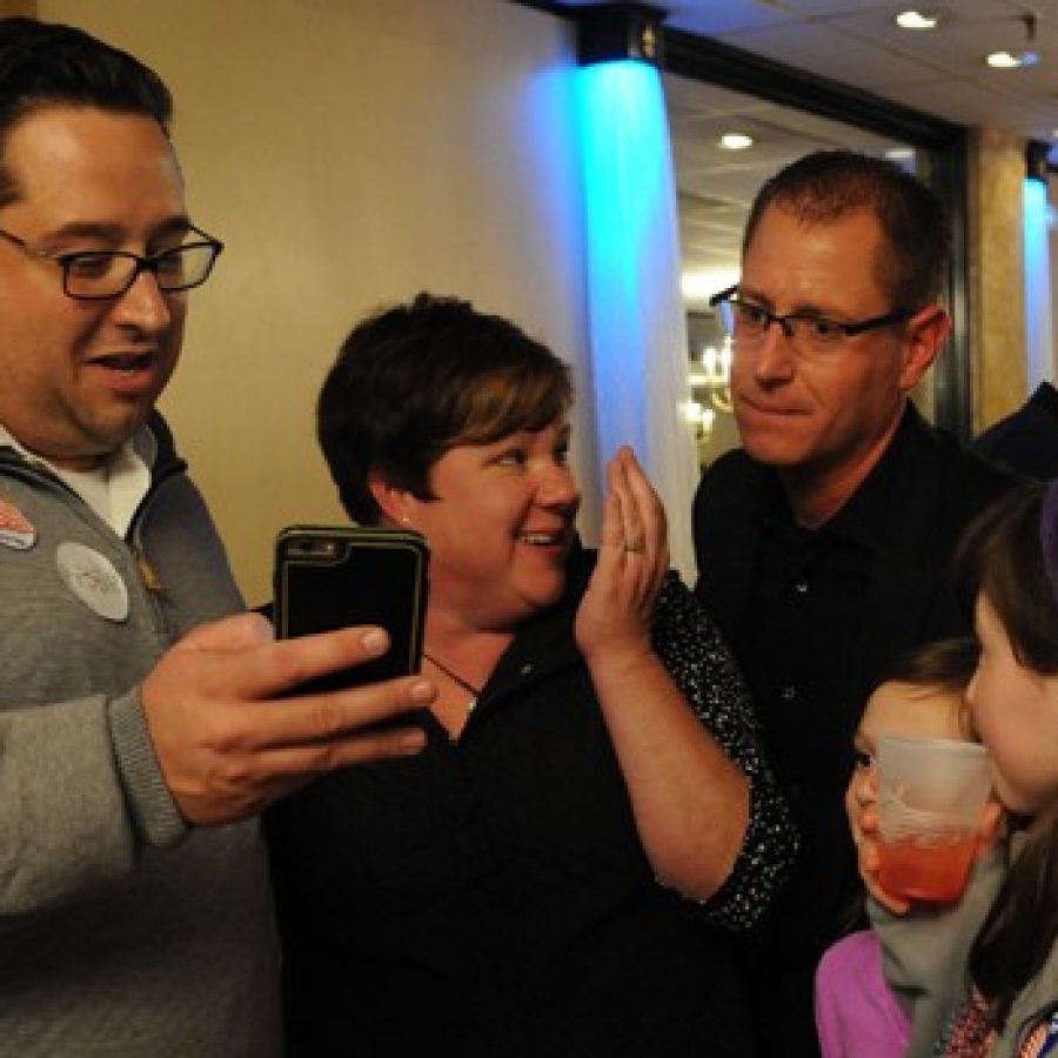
the campaign button badge at column 93, row 580 distance to camera: 1.5 meters
the plastic cup at column 929, row 815 measured length: 0.1 meters
farther from camera (the smartphone at column 353, row 594 vs the black-framed eyeglasses at column 794, row 323): the black-framed eyeglasses
which farther the thin necklace at column 456, row 681 or the plastic cup at column 929, row 815: the thin necklace
